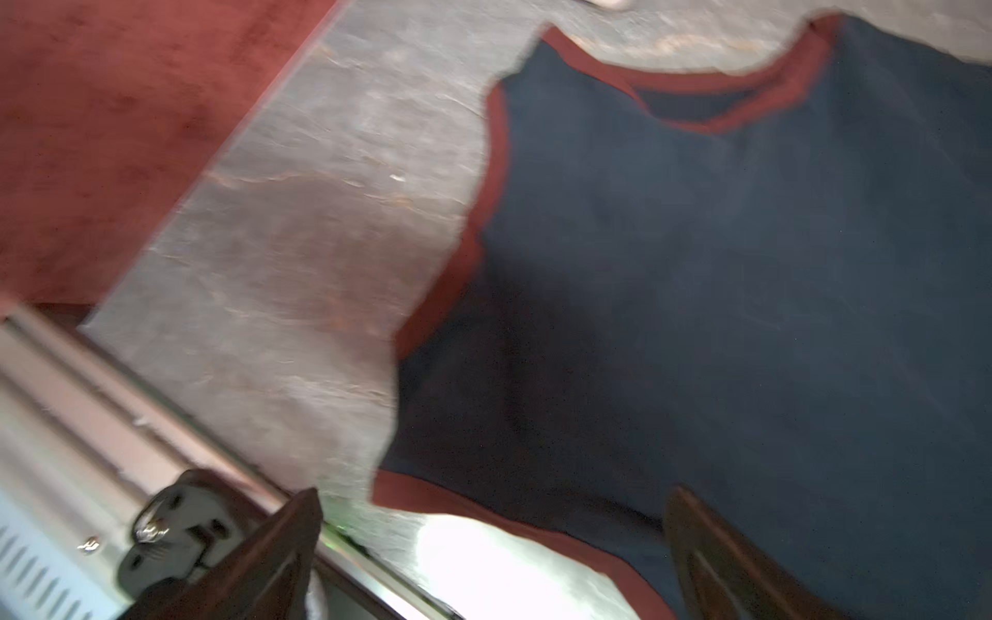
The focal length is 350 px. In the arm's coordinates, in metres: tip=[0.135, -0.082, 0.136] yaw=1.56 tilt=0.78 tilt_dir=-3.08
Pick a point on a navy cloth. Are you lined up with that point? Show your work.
Navy cloth: at (718, 321)
Going straight down, the gripper lands at: (504, 461)
Gap right in the image ≈ 0.144 m
Gap up in the image ≈ 0.081 m
Image right, in the arm's axes = (cos(yaw), sin(yaw)) = (cos(1.56), sin(1.56)) = (0.011, 1.000)
Image up, in the arm's axes = (-sin(yaw), cos(yaw)) = (-1.000, 0.011)
Move = gap right * image right + gap up * image up = 0.144 * (0.011, 1.000) + 0.081 * (-1.000, 0.011) = (-0.079, 0.145) m
New position = tip + move = (0.135, -0.082) + (-0.079, 0.145) = (0.056, 0.063) m
Length of the move = sqrt((-0.079)^2 + 0.145^2) = 0.165 m
Lined up (within 0.02 m)? 0.165 >= 0.02, so no
